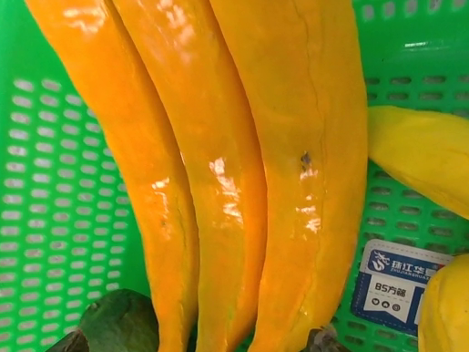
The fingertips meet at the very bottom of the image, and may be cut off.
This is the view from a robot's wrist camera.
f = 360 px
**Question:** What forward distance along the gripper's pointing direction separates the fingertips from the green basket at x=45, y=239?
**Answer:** 8.1 cm.

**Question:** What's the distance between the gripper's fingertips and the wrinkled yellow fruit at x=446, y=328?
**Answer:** 7.8 cm.

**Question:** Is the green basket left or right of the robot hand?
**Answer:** Left.

